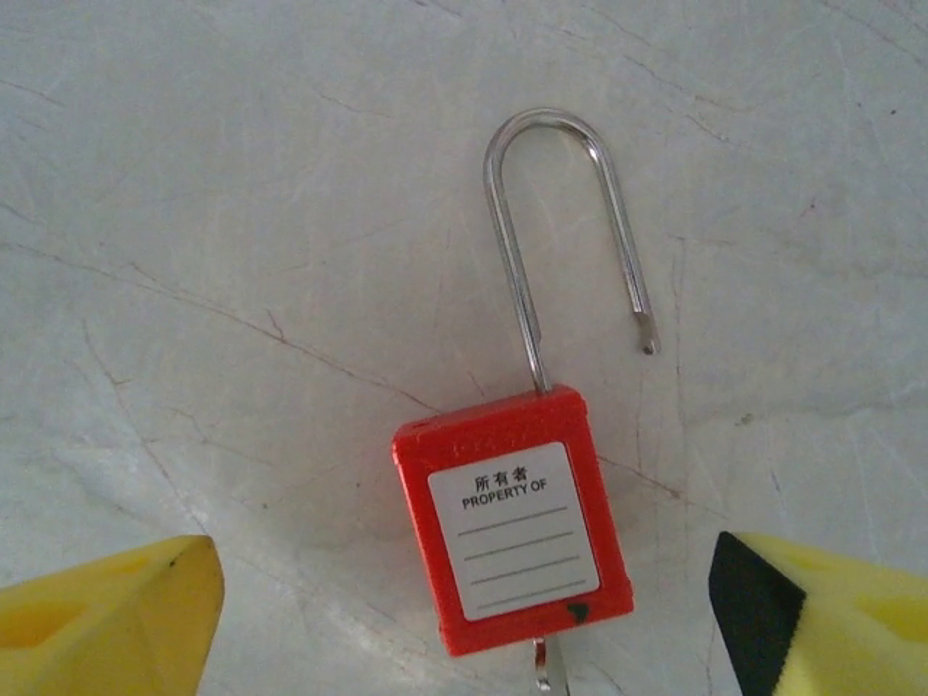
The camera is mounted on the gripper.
Cropping away the lower part of the picture bit by bit, which of the red padlock at (500,477) or the bare steel shackle at (558,119) is the last to remain?
The bare steel shackle

Suppose a haze effect is added that grows stronger toward the top of the picture; which of the bare steel shackle at (558,119) or the red padlock at (500,477) looks hazier?
The bare steel shackle

